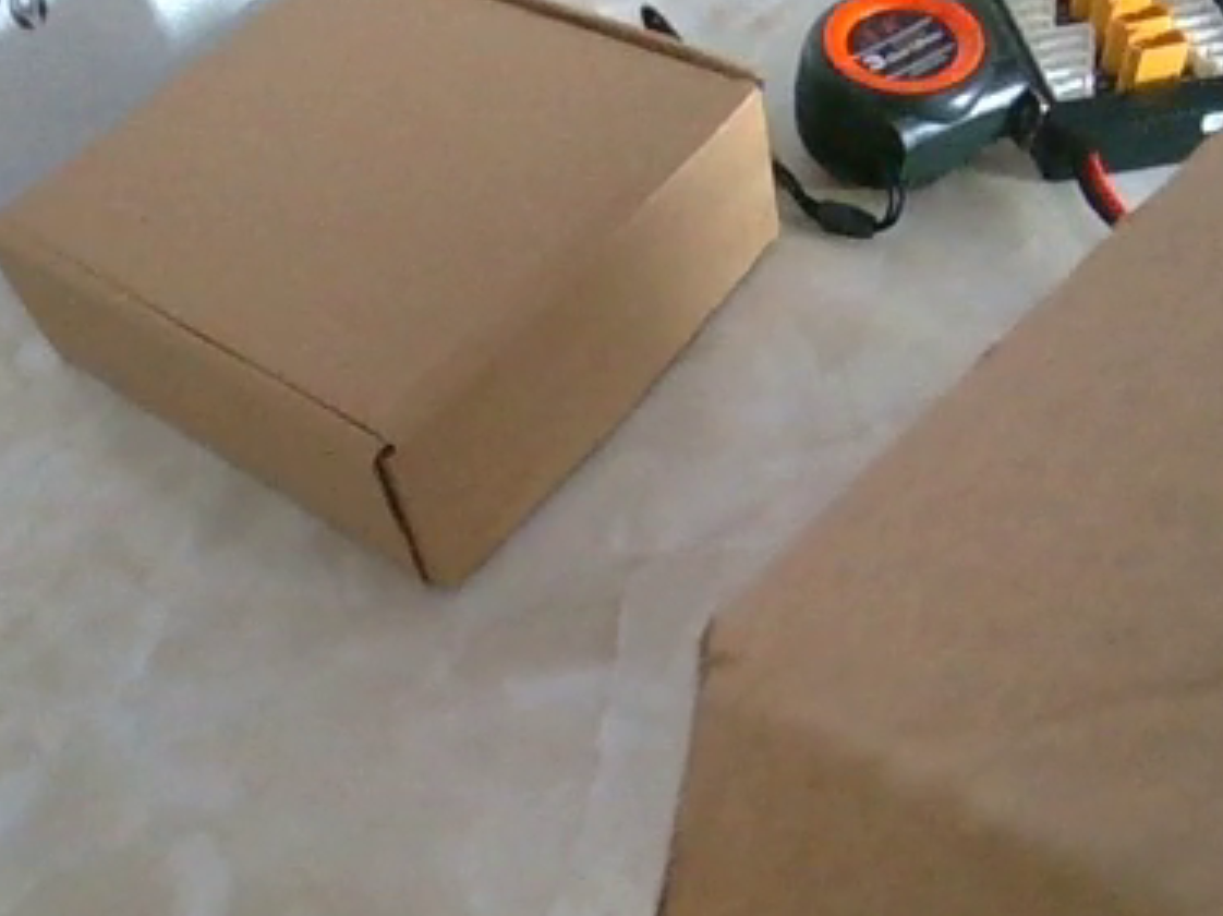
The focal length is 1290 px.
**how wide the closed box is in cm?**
16.0cm.

